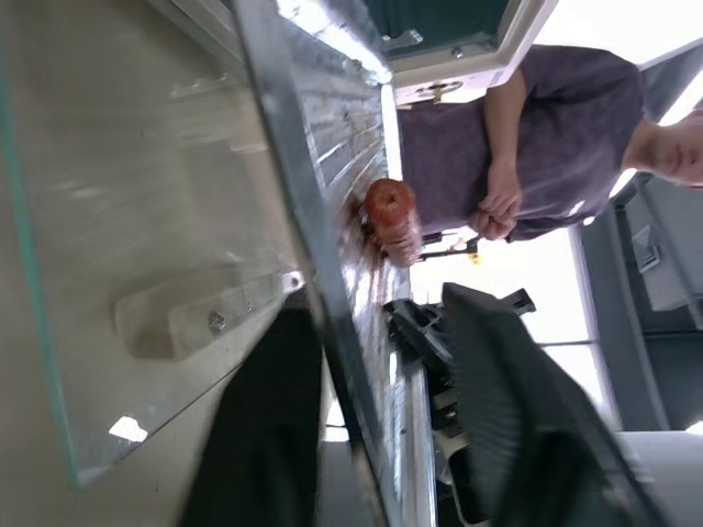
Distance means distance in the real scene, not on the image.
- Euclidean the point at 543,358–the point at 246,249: 22.4 centimeters
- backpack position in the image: Can't see any backpack
